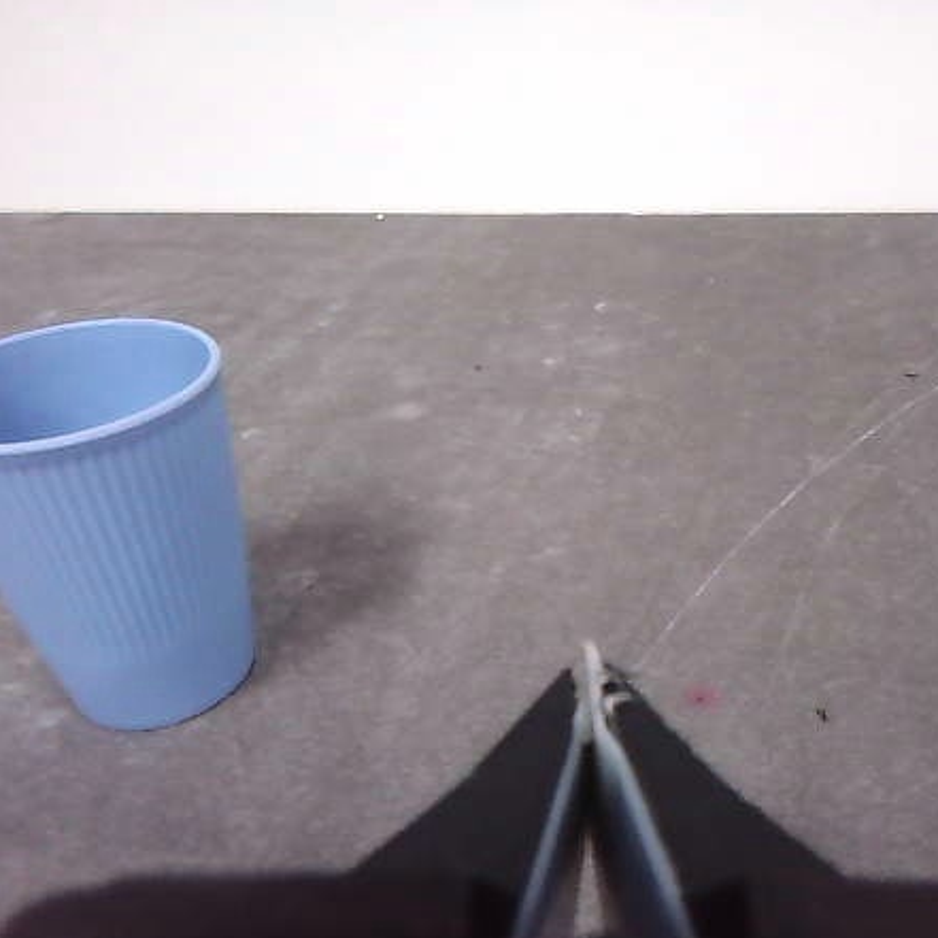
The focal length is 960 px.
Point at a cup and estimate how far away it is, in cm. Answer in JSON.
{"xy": [92, 517], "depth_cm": 24.3}
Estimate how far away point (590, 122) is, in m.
0.69
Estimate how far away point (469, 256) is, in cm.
65.3
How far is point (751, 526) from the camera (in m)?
0.37
